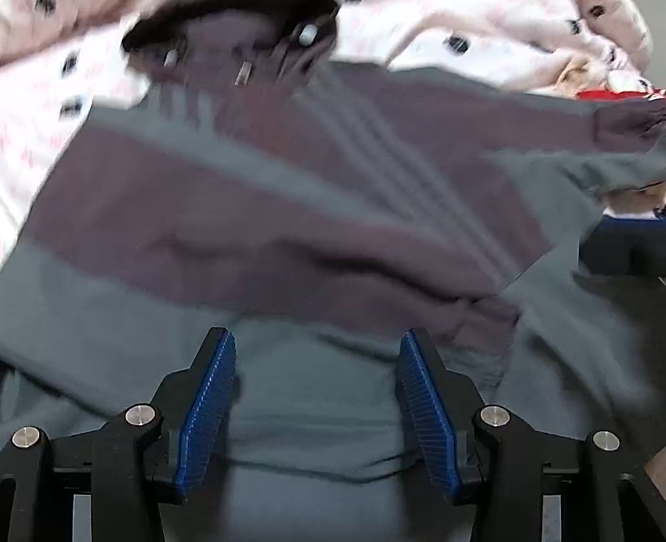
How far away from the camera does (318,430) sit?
0.126 metres

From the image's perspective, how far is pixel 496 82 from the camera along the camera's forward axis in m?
0.357

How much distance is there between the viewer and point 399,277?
0.518ft

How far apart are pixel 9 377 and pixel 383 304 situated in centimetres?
15.3

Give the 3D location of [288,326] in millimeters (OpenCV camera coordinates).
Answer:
(-17, 21, 152)

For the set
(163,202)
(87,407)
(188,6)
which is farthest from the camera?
(188,6)

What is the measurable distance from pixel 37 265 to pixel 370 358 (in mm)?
155

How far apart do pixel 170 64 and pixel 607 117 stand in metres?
0.423

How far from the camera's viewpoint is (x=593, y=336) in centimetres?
17.8

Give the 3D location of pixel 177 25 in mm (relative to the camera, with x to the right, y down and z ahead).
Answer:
(-147, -231, 309)

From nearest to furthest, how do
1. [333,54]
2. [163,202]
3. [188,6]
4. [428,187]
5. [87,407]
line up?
[87,407] < [163,202] < [428,187] < [188,6] < [333,54]

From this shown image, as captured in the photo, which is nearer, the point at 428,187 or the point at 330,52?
the point at 428,187

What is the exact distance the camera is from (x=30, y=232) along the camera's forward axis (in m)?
0.159

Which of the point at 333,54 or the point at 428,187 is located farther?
the point at 333,54

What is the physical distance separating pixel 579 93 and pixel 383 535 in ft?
1.645

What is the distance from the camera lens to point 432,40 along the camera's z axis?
14.58 inches

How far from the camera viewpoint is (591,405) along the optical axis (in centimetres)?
15.2

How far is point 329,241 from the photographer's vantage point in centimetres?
16.4

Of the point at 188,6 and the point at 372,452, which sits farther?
the point at 188,6

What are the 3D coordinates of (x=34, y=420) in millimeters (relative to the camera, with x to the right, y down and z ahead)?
(-106, 57, 108)

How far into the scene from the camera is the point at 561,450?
0.229 feet

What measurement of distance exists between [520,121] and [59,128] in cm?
39.9

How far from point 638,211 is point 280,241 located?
315mm
